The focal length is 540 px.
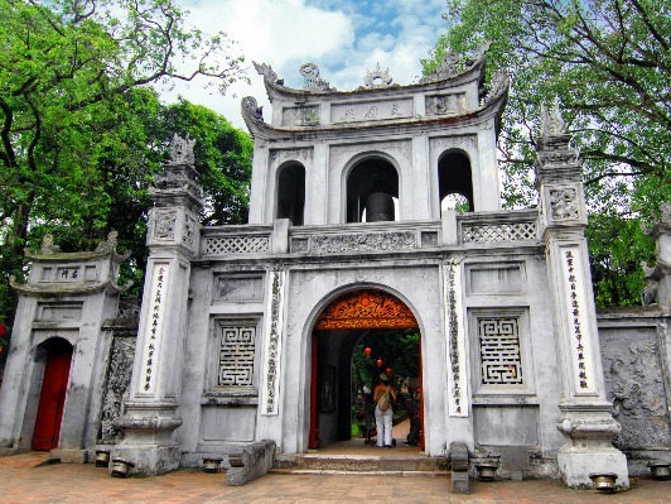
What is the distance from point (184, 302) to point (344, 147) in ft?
14.6

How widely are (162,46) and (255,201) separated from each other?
614 centimetres

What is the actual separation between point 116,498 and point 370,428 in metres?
7.38

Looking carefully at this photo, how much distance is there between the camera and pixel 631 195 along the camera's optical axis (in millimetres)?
13588

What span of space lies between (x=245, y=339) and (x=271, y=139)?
4.44 metres

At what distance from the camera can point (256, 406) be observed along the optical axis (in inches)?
345

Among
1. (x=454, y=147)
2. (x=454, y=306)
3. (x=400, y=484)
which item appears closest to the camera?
(x=400, y=484)

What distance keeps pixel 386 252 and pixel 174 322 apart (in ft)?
11.9

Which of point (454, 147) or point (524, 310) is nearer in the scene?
point (524, 310)

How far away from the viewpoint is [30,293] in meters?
10.3

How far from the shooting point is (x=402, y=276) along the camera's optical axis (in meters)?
8.89

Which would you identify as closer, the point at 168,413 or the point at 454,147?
the point at 168,413

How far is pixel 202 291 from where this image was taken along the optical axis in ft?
31.3

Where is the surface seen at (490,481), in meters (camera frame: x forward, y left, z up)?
(7.28, -2.15, -3.18)

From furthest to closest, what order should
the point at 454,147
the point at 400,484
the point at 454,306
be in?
1. the point at 454,147
2. the point at 454,306
3. the point at 400,484

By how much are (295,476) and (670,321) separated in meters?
6.12

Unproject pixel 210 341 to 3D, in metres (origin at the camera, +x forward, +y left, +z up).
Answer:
(9.30, 2.09, -1.51)

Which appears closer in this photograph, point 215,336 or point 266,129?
point 215,336

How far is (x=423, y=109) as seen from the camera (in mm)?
11211

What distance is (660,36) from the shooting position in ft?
41.9

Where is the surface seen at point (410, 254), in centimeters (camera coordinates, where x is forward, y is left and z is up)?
(883, -125, -4)

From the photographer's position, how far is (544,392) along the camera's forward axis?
25.3 ft

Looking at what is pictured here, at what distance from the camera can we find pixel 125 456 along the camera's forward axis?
8056mm
